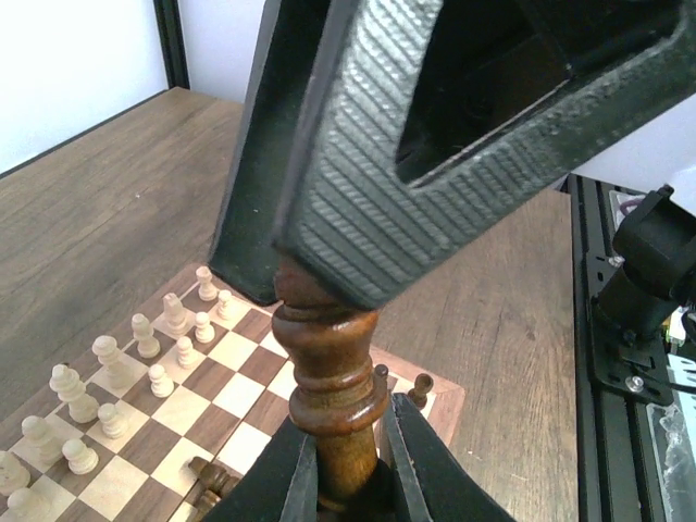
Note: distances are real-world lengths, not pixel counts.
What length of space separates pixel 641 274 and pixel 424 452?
420 mm

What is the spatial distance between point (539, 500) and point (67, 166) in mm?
654

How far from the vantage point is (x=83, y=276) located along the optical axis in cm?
42.9

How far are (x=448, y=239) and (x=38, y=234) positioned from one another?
1.798 ft

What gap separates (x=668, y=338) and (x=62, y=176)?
2.445 feet

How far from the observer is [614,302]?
16.83 inches

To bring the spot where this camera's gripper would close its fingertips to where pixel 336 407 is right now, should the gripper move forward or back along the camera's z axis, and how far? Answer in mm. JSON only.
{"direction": "back", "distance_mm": 29}

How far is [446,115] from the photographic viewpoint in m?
0.10

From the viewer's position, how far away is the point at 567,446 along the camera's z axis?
352 mm

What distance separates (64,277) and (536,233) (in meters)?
0.56

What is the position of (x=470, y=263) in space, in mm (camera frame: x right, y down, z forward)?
(140, -1, 505)

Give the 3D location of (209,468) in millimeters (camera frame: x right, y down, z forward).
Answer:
(-92, 131, 272)

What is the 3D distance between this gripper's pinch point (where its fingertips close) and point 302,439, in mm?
27

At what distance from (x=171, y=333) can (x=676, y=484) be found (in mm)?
429

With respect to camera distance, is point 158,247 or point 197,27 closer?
point 158,247

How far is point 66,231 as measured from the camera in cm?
47.4

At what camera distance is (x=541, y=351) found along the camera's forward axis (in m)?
0.42

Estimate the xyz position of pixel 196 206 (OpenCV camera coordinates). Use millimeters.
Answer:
(-195, -73, 531)

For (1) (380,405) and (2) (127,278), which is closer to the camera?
(1) (380,405)

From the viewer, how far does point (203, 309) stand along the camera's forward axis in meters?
0.38

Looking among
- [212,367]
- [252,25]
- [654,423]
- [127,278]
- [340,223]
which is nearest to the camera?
[340,223]

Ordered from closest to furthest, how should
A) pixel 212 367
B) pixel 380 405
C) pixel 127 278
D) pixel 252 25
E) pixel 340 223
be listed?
pixel 340 223
pixel 380 405
pixel 212 367
pixel 127 278
pixel 252 25

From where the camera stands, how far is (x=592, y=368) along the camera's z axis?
40.3cm

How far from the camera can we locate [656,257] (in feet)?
1.18

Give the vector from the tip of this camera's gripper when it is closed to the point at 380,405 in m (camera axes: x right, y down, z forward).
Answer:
(0.004, -0.012, -0.026)

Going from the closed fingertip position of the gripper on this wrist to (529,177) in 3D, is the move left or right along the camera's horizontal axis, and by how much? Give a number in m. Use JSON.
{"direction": "right", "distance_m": 0.024}

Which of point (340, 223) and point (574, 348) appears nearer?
point (340, 223)
